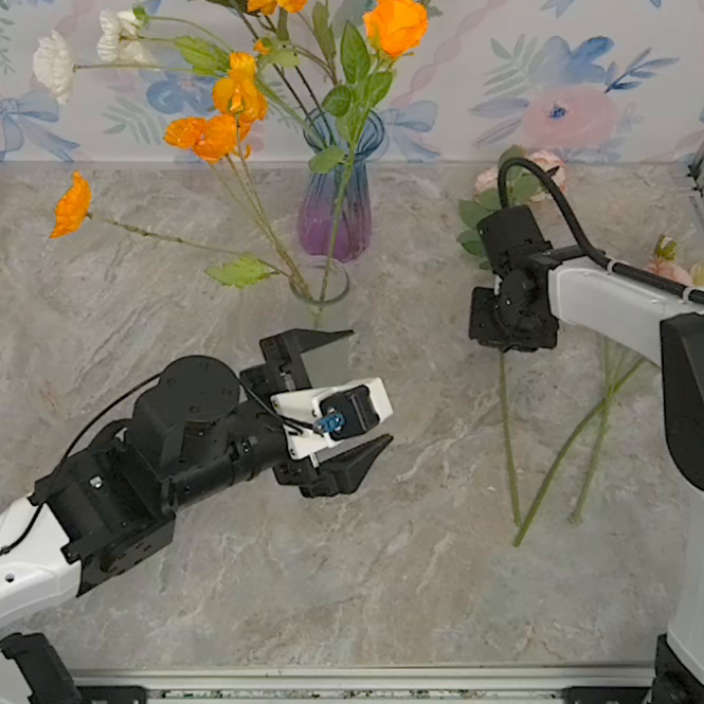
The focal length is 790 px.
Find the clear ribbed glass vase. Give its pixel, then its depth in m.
(321, 281), 0.877 m
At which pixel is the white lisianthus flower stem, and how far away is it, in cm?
(127, 36), 81.4 cm
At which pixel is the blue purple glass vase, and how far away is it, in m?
(336, 212), 1.066 m
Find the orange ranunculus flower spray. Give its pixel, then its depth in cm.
(215, 138), 71.7 cm
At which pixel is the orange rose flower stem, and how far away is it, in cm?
(397, 22), 78.0 cm
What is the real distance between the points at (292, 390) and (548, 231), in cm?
67.6
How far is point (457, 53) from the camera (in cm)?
111.2
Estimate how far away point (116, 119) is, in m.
1.20
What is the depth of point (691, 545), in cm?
62.7
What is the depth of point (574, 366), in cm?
101.9
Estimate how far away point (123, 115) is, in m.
1.19
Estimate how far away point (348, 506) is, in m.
0.90
